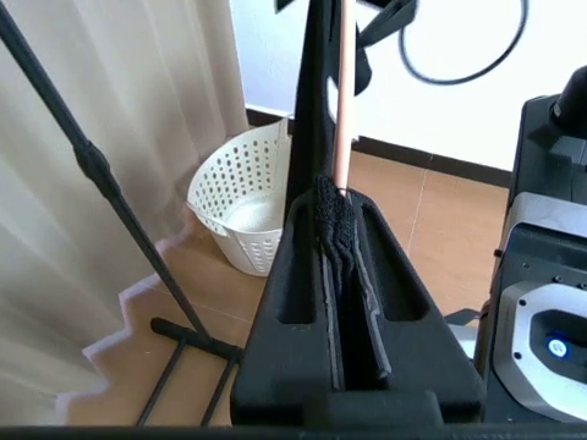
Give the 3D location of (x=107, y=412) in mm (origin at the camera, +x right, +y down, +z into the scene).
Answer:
(-530, 549, 1131)

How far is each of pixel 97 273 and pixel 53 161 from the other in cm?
37.5

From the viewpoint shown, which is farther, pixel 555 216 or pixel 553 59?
pixel 553 59

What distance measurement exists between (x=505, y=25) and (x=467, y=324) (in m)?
0.848

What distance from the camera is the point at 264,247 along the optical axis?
1.123m

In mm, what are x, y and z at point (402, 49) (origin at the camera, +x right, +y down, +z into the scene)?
(358, -556, 1270)

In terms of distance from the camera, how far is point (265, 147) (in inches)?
53.03

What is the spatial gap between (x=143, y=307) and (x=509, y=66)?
139.8 centimetres

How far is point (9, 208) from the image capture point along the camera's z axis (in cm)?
76.1

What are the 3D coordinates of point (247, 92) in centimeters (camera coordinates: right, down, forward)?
(-18.7, -53.3, 164.9)

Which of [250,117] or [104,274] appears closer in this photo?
[104,274]

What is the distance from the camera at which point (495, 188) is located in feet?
5.102

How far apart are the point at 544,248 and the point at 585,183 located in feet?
0.375

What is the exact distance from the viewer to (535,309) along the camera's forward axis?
42.5 cm

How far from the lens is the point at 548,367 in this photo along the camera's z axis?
0.393 meters

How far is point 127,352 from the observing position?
1238 mm

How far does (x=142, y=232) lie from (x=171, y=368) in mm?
665

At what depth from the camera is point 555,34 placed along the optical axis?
3.519ft

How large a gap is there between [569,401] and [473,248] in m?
1.099

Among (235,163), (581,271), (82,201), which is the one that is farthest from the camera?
(235,163)

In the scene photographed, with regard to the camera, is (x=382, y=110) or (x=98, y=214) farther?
(x=382, y=110)

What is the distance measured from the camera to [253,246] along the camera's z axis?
1118mm

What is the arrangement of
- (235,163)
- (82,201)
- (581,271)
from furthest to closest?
1. (235,163)
2. (82,201)
3. (581,271)
